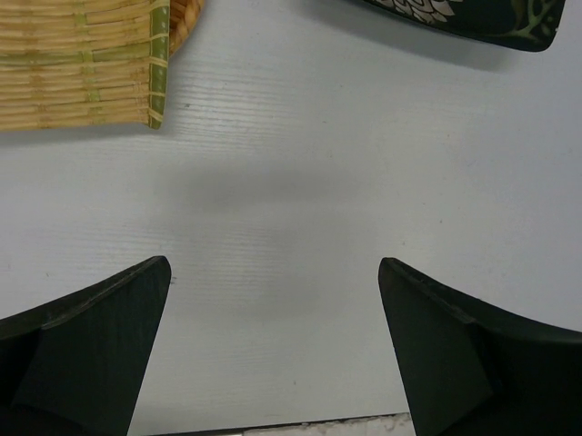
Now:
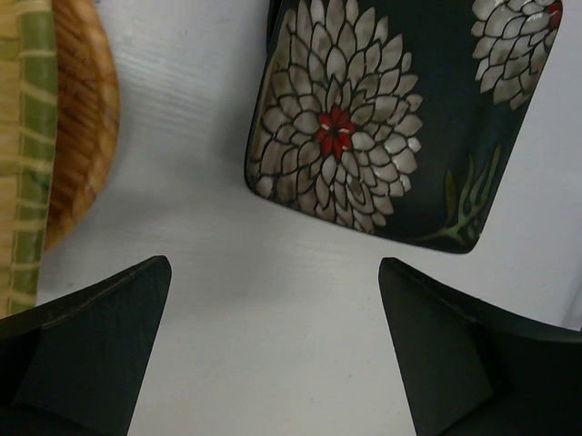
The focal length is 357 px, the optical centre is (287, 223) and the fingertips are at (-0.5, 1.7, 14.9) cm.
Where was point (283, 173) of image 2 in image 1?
out of view
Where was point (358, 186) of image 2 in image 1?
out of view
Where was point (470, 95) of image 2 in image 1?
out of view
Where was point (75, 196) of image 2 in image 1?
[186, 10]
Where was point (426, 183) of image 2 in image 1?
out of view
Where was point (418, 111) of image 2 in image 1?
out of view
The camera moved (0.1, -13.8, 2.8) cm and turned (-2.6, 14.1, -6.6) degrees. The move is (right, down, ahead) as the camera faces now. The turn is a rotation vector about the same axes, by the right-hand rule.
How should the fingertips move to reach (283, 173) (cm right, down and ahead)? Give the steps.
Match in image 1: out of view, so can't triangulate
Depth by eye ≈ 18.4 cm
Right of the camera = (x − centre x) × depth ÷ focal length = (283 − 287) × 18.4 ÷ 357 = -0.2 cm
Down from the camera = (y − centre y) × depth ÷ focal length = (173 − 223) × 18.4 ÷ 357 = -2.6 cm
From the fingertips = (right, down, depth) − fingertips = (-0.2, -2.6, 18.4) − (-0.5, 1.7, 14.9) = (0.3, -4.3, 3.5) cm
If I closed now, would that point be between the fingertips? no
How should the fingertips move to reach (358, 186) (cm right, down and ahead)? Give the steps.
Match in image 1: out of view, so can't triangulate
Depth by eye ≈ 21.7 cm
Right of the camera = (x − centre x) × depth ÷ focal length = (358 − 287) × 21.7 ÷ 357 = 4.3 cm
Down from the camera = (y − centre y) × depth ÷ focal length = (186 − 223) × 21.7 ÷ 357 = -2.2 cm
From the fingertips = (right, down, depth) − fingertips = (4.3, -2.2, 21.7) − (-0.5, 1.7, 14.9) = (4.8, -3.9, 6.8) cm
If I closed now, would that point be between the fingertips? no
